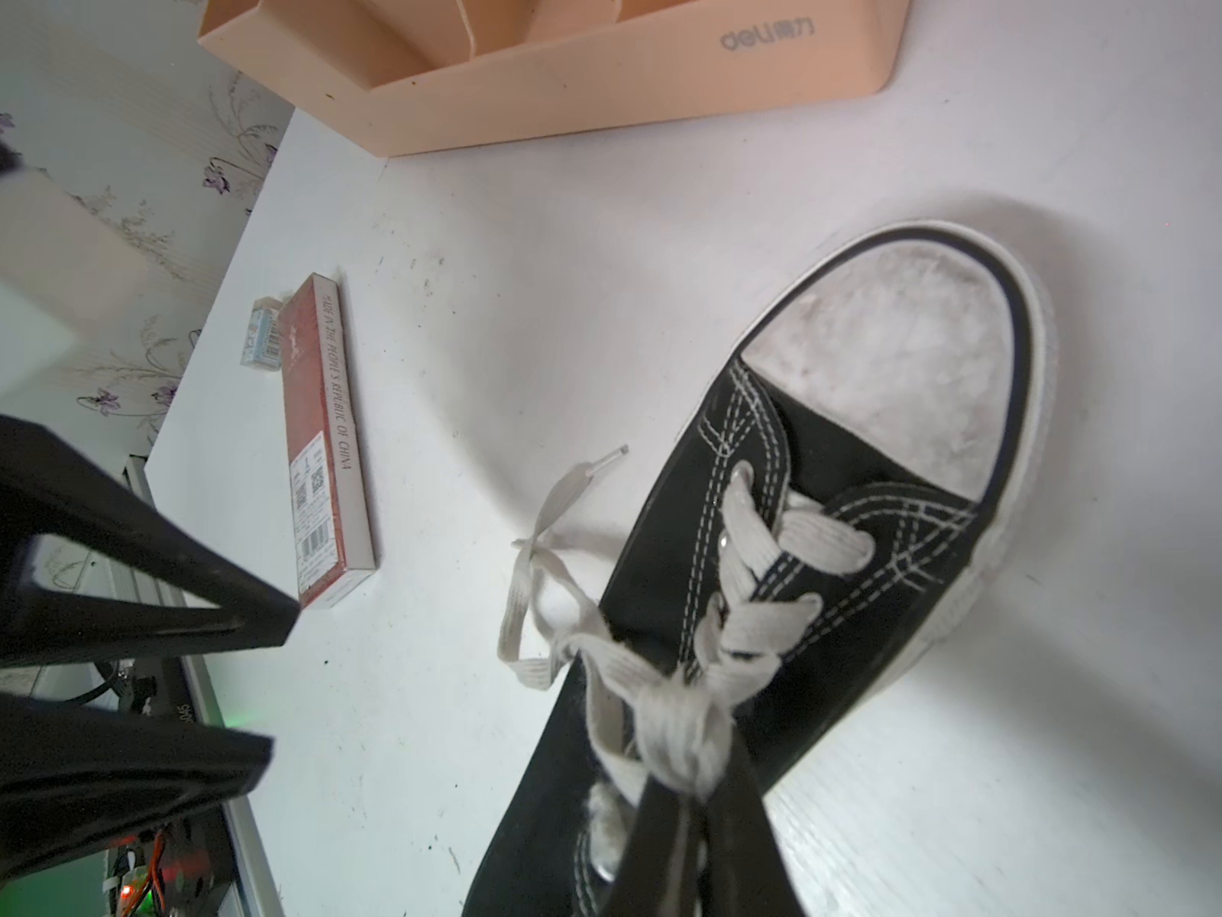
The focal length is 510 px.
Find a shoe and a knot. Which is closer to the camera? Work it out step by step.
Shoe: pixel (814, 549), depth: about 11.3 cm
Knot: pixel (681, 724), depth: about 8.0 cm
Depths: 8.0 < 11.3
Closer to the camera: knot
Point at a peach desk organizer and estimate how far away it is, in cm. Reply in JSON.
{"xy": [503, 93], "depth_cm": 22.1}
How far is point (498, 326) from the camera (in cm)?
24.6
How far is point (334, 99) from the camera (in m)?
0.269
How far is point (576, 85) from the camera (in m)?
0.201
